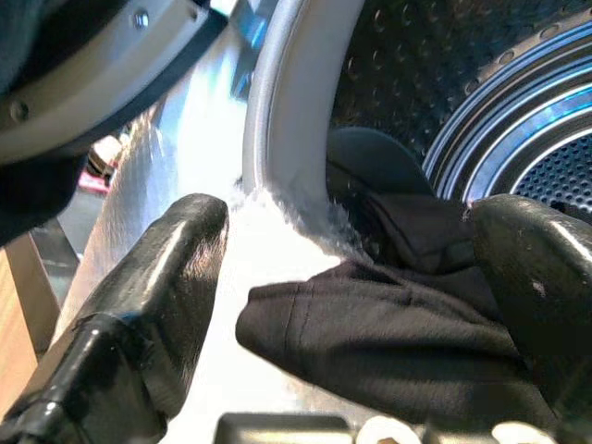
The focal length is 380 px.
Could you estimate how far pixel (291, 133) is from the camera? Use a full sentence. In this image, the depth of pixel (291, 133) is roughly 238 mm.
camera to pixel (333, 366) longer than camera to pixel (510, 44)? (yes/no) No
Depth reading at pixel (495, 396)? Use a full sentence. In this image, the depth of pixel (495, 396) is roughly 85 mm.
Measure how far pixel (291, 133) and pixel (495, 396) are from each other. Use a full sentence. Pixel (291, 133) and pixel (495, 396) sit about 186 mm from each other.
